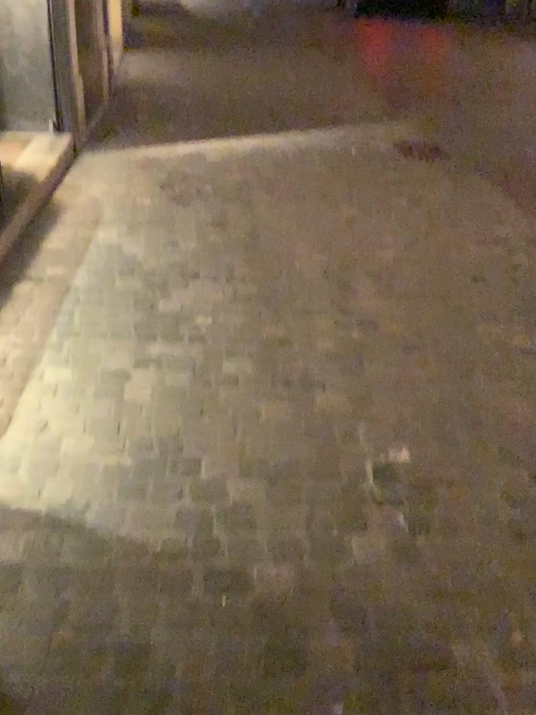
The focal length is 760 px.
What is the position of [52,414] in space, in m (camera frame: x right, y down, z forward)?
(-0.66, 0.17, 2.31)

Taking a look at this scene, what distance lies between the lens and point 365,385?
263 cm

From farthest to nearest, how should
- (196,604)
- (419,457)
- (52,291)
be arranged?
(52,291) → (419,457) → (196,604)

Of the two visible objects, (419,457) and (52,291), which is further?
(52,291)

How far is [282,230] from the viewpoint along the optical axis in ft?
13.1

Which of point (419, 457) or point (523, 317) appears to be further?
point (523, 317)

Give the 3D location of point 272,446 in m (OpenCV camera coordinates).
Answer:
(0.01, 0.26, 2.26)

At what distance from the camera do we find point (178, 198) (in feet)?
14.3

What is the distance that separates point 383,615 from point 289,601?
21 centimetres

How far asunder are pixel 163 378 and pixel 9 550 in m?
0.90

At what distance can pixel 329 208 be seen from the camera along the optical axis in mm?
4373

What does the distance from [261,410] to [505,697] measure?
114cm

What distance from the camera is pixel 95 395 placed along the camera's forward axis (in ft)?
7.95

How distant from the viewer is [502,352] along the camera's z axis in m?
2.93

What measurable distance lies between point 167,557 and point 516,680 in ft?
2.66

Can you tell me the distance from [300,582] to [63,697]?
1.94 feet

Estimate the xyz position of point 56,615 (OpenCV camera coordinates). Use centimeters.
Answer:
(-46, 56, 163)

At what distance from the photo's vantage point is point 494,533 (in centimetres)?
200

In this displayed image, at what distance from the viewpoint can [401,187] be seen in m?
4.85

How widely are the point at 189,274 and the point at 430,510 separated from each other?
1.74 metres

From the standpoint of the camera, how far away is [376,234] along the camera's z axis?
160 inches

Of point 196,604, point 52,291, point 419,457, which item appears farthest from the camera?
point 52,291
